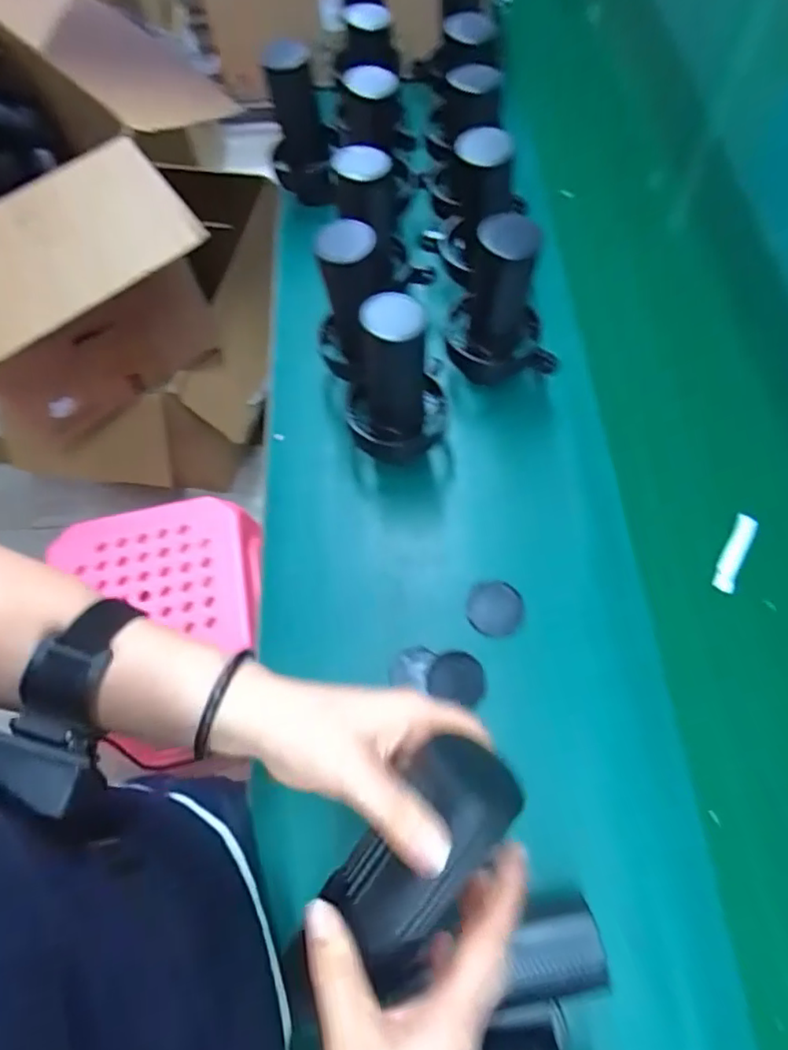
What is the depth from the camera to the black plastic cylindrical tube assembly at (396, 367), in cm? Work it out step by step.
Edge pixels: (396, 292), (395, 463)
Real size across the view ≈ 15.5 cm
Size in the image = √((396 − 395)² + (463 − 292)²) = 171 px
Focal length ≈ 600 px
Depth = focal length × real size ÷ size in the image = 600 × 15.5 ÷ 171 = 54.4 cm
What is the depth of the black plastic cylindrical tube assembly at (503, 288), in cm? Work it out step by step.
Edge pixels: (485, 218), (504, 381)
Real size across the view ≈ 15.6 cm
Size in the image = √((504 − 485)² + (381 − 218)²) = 164 px
Depth = focal length × real size ÷ size in the image = 600 × 15.6 ÷ 164 = 57.1 cm
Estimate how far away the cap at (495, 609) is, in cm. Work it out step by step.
Edge pixels: (466, 609), (524, 609)
Real size across the view ≈ 5.2 cm
Size in the image = 524 − 466 = 58 px
Depth = focal length × real size ÷ size in the image = 600 × 5.2 ÷ 58 = 53.8 cm
